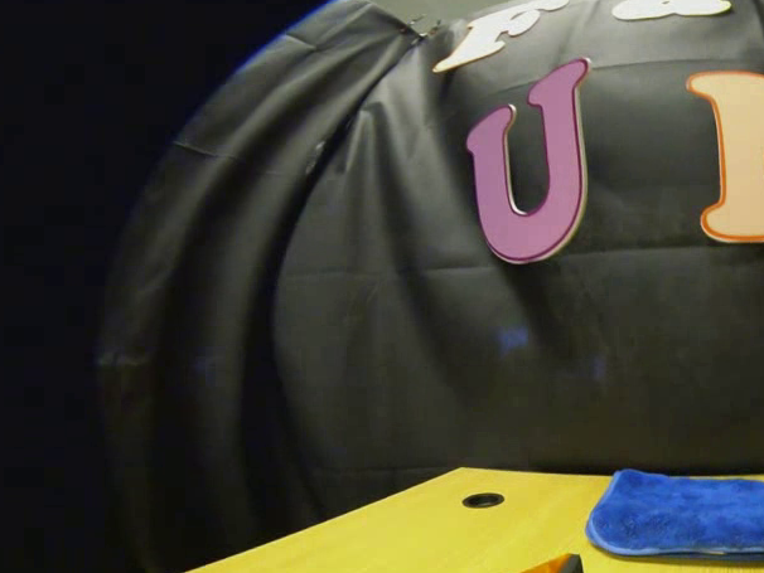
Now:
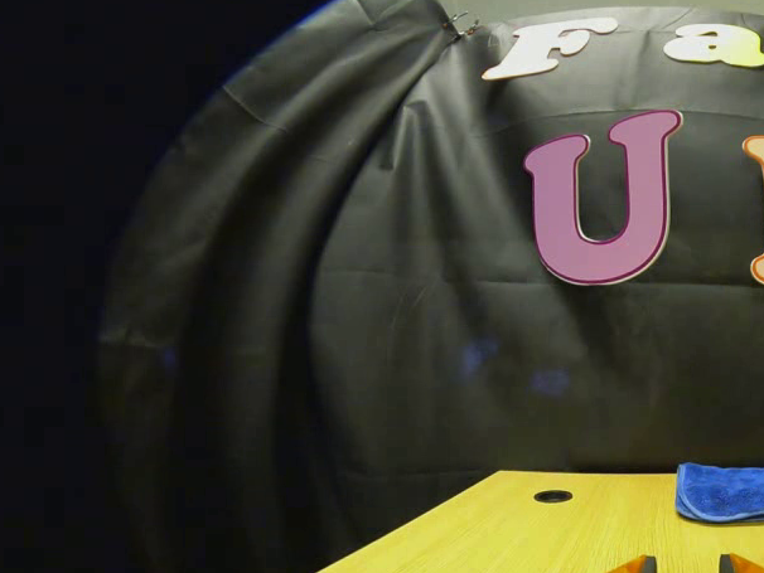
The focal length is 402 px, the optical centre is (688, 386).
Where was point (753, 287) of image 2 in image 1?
[711, 247]
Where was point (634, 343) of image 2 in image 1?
[576, 325]
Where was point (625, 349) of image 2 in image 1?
[567, 332]
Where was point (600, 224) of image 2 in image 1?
[535, 195]
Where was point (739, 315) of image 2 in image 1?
[697, 283]
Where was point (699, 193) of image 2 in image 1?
[642, 146]
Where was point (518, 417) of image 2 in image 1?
[467, 413]
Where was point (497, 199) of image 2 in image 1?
[445, 185]
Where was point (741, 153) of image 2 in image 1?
[688, 93]
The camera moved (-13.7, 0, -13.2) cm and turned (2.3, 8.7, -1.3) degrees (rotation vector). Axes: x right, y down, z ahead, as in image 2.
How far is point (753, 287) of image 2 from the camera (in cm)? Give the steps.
Match in image 1: (711, 247)
Lens distortion: too large to triangulate
Depth by eye ≈ 61.1 cm
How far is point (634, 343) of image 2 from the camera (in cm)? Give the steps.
Match in image 1: (576, 325)
Lens distortion: too large to triangulate
Depth by eye ≈ 61.6 cm
